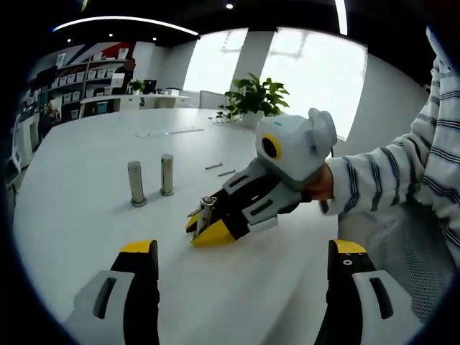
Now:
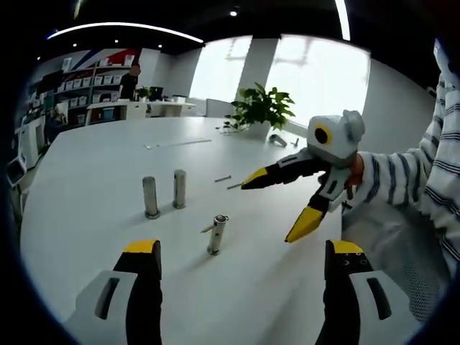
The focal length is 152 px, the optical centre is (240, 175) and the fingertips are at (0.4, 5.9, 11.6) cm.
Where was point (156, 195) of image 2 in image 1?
[142, 182]
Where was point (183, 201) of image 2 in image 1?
[171, 188]
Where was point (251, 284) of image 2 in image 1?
[244, 274]
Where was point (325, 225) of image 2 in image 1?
[319, 215]
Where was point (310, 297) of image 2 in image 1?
[311, 294]
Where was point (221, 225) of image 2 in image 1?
[209, 208]
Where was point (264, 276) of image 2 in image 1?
[258, 266]
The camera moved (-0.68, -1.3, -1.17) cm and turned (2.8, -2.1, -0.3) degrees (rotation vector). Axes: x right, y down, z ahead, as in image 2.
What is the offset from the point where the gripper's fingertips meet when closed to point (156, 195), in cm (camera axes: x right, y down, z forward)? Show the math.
In image 1: (142, 182)
Lens distortion: too large to triangulate
Depth ≈ 20.3 cm
Right of the camera ≈ -12.6 cm
Down from the camera ≈ 3.0 cm
From the fingertips = (right, down, depth) - fingertips = (-12.6, 3.0, 20.3) - (0.4, 5.9, 11.6) = (-13.0, -2.9, 8.7) cm
Would closing now pinch that exact spot? no
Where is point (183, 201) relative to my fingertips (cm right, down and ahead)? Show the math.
In image 1: (171, 188)
Lens distortion: small
Without the rotation = (171, 188) rotated by (-2.8, 2.1, 0.3) degrees = (177, 195)
Parallax in x = 177 - 183 = -6 px, too small to triangulate
Depth ≈ 24.8 cm
Right of the camera ≈ -9.8 cm
Down from the camera ≈ 4.4 cm
From the fingertips = (right, down, depth) - fingertips = (-9.8, 4.4, 24.8) - (0.4, 5.9, 11.6) = (-10.2, -1.5, 13.2) cm
Would closing now pinch that exact spot? no
